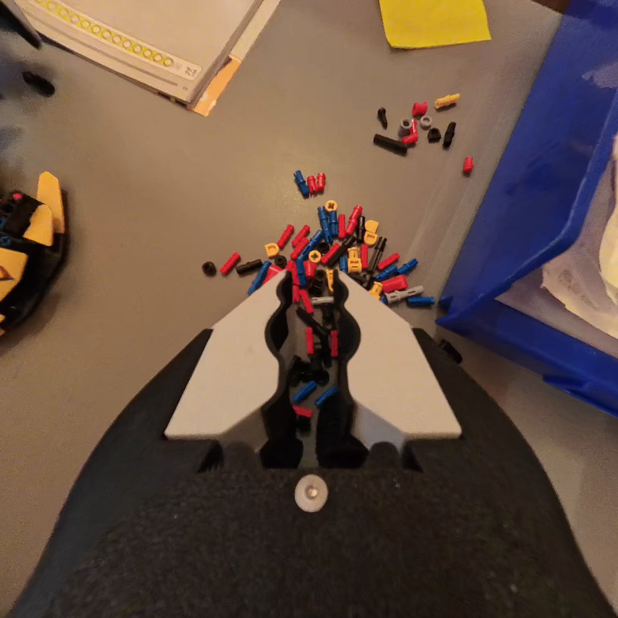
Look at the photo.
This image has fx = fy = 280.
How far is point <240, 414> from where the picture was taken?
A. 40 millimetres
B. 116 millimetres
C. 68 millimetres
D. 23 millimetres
C.
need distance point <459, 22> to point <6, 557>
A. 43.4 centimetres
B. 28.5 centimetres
A.
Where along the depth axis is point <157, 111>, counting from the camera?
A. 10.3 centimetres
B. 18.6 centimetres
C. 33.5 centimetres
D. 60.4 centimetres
B.
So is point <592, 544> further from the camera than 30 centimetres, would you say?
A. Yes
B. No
B.
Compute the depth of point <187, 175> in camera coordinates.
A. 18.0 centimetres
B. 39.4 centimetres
A.
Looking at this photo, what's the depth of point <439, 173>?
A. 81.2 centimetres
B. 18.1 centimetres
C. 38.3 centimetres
B.
